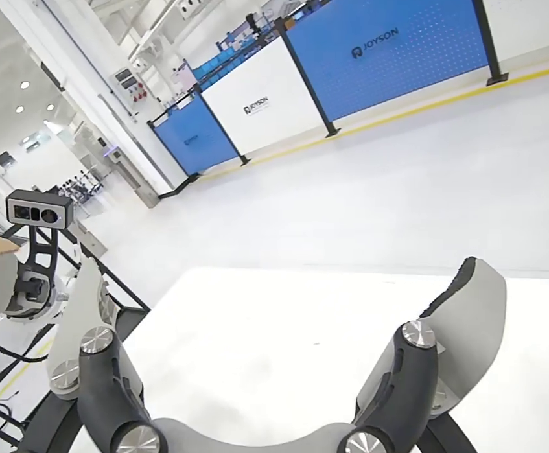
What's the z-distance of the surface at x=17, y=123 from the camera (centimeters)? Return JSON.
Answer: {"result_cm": 452.2}
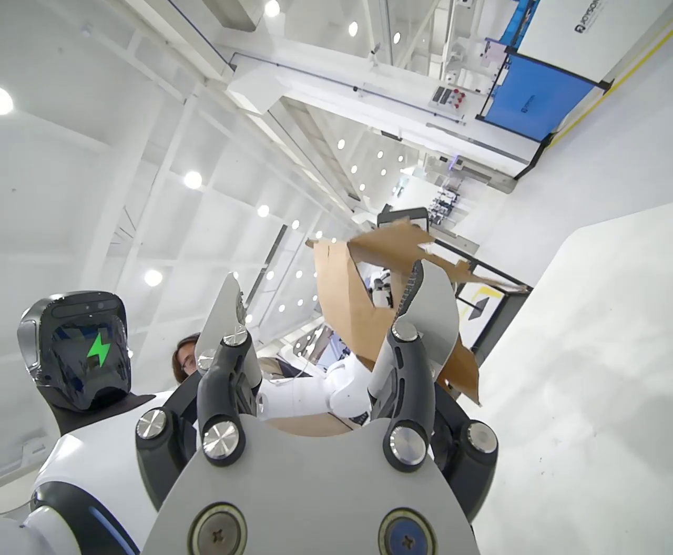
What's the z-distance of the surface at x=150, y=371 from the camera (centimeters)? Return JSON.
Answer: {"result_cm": 366.2}
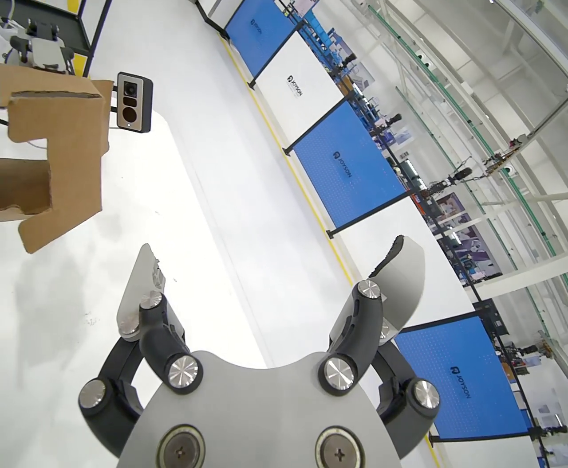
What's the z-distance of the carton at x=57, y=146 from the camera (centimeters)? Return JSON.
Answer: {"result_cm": 11.4}
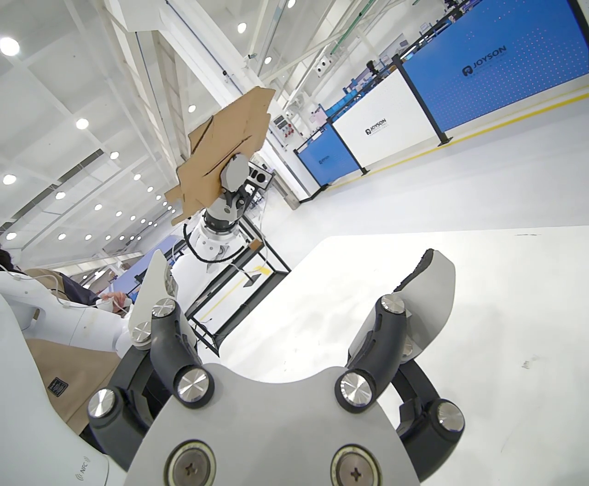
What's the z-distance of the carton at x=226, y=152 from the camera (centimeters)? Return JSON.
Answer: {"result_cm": 27.7}
